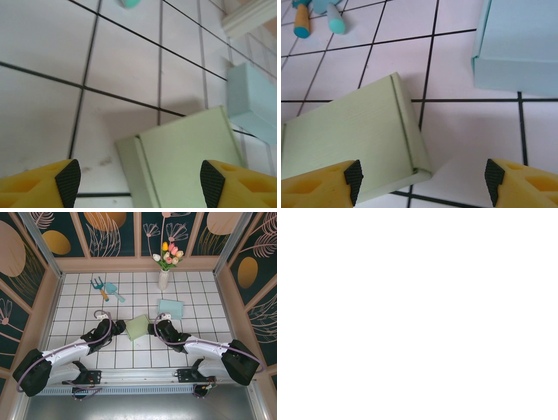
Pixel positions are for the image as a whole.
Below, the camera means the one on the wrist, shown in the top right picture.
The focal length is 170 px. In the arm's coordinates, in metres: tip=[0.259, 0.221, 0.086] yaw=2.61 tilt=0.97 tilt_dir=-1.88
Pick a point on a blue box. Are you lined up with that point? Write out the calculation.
Blue box: pixel (519, 43)
Where the gripper would land, going straight down: (449, 178)
Gap right in the picture ≈ 0.078 m
Gap up in the picture ≈ 0.100 m
Picture right, in the arm's axes = (cos(yaw), sin(yaw)) = (cos(2.61), sin(2.61)) = (-0.862, 0.507)
Picture up, in the arm's axes = (-sin(yaw), cos(yaw)) = (-0.507, -0.862)
Move = gap right × picture right + gap up × picture up = 0.078 × (-0.862, 0.507) + 0.100 × (-0.507, -0.862) = (-0.118, -0.047) m
Target = tip + move = (0.259, 0.221) + (-0.118, -0.047) = (0.141, 0.174) m
Distance to move = √((-0.118)² + (-0.047)²) = 0.127 m
Lined up (within 0.02 m)? 0.127 ≥ 0.02, so no
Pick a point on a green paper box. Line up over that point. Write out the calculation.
Green paper box: pixel (355, 129)
Where the gripper would land, going straight down: (449, 178)
Gap right in the picture ≈ -0.080 m
Gap up in the picture ≈ 0.045 m
Picture right, in the arm's axes = (cos(yaw), sin(yaw)) = (cos(2.61), sin(2.61)) = (-0.862, 0.507)
Picture up, in the arm's axes = (-sin(yaw), cos(yaw)) = (-0.507, -0.862)
Move = gap right × picture right + gap up × picture up = -0.080 × (-0.862, 0.507) + 0.045 × (-0.507, -0.862) = (0.046, -0.079) m
Target = tip + move = (0.259, 0.221) + (0.046, -0.079) = (0.305, 0.142) m
Distance to move = √(0.046² + (-0.079)²) = 0.091 m
Lined up before moving (within 0.02 m)? 0.091 ≥ 0.02, so no
